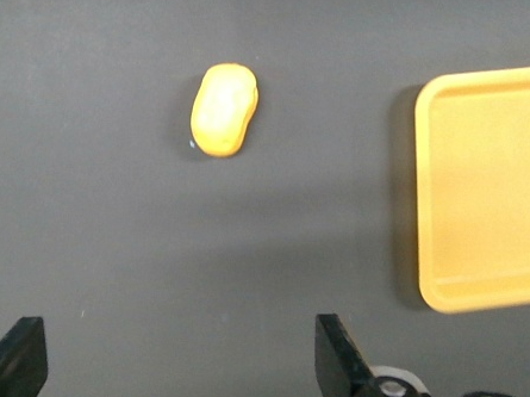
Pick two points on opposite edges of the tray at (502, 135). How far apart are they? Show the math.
Real size ≈ 26.3 cm
Edges: (501, 71), (506, 305)
Size in the image = √((506 − 501)² + (305 − 71)²) = 234 px
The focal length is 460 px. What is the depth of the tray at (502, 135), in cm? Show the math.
Distance = focal length × real size / size in the image = 460 × 26.3 / 234 = 51.7 cm
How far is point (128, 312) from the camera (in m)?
0.518
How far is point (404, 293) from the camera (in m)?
0.538
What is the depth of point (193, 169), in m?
0.502
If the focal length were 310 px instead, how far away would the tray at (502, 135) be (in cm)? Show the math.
Distance = focal length × real size / size in the image = 310 × 26.3 / 234 = 34.8 cm
